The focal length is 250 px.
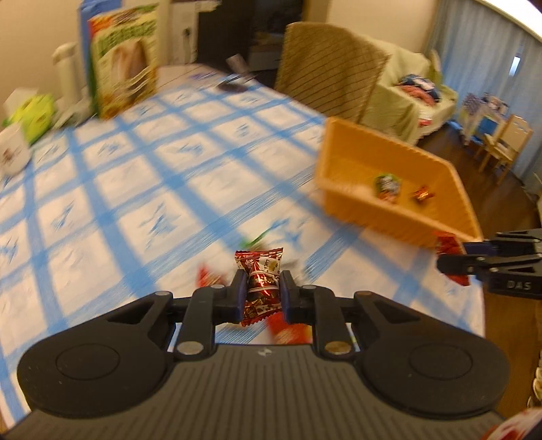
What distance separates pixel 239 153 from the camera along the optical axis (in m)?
0.417

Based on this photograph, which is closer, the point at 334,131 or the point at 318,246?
the point at 318,246

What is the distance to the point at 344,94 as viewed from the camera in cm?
86.1

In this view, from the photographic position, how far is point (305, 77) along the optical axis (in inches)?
36.45

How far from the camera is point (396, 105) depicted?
1.611 m

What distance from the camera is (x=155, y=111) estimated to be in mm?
499

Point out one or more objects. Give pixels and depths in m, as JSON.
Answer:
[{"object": "red foil candy", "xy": [260, 288], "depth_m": 0.138}]

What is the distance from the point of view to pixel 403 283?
0.928ft

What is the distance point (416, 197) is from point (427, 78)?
3985 millimetres

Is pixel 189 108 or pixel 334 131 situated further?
pixel 189 108

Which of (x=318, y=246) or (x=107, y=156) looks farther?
(x=107, y=156)

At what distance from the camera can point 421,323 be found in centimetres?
6.3

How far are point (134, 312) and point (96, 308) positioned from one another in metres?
0.198

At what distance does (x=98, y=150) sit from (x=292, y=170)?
358 millimetres

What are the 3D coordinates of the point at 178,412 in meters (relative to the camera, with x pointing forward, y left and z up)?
(0.037, 0.017, -0.040)

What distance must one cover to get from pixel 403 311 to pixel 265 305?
0.261 feet

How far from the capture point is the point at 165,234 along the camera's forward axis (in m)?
0.290

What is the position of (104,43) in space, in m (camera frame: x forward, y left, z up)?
(0.336, 0.315, 0.338)
